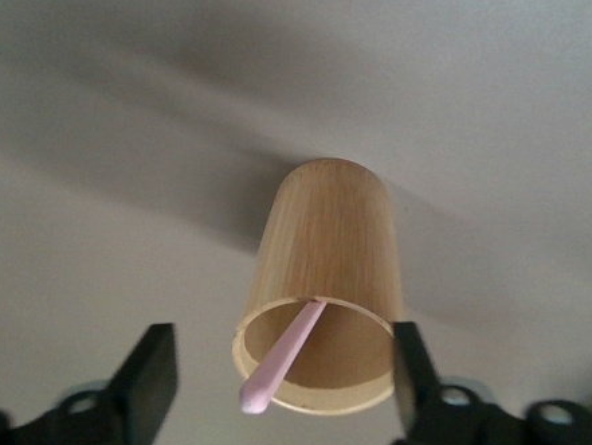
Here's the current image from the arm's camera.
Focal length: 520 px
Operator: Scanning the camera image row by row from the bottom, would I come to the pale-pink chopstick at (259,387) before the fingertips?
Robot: yes
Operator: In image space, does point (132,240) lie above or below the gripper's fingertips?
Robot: above
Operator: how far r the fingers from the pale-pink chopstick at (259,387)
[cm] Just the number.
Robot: 2.7
